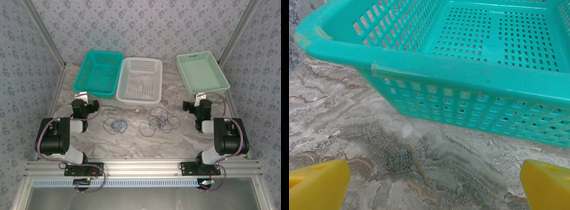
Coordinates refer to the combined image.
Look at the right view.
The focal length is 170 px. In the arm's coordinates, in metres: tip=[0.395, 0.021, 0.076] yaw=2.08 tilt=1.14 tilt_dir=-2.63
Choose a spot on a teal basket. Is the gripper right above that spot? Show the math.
Teal basket: at (464, 83)
Going straight down, the gripper lands at: (436, 195)
Offset right in the image ≈ 0.015 m
Offset up in the image ≈ 0.024 m
Image right, in the arm's axes = (cos(yaw), sin(yaw)) = (cos(2.08), sin(2.08)) = (-0.487, 0.873)
Image up, in the arm's axes = (-sin(yaw), cos(yaw)) = (-0.873, -0.487)
Move = offset right × image right + offset up × image up = 0.015 × (-0.487, 0.873) + 0.024 × (-0.873, -0.487) = (-0.028, 0.001) m
Goal = tip + move = (0.395, 0.021) + (-0.028, 0.001) = (0.367, 0.022) m
Distance to move = √((-0.028)² + 0.001²) = 0.028 m
Lined up (within 0.02 m)? 0.028 ≥ 0.02, so no
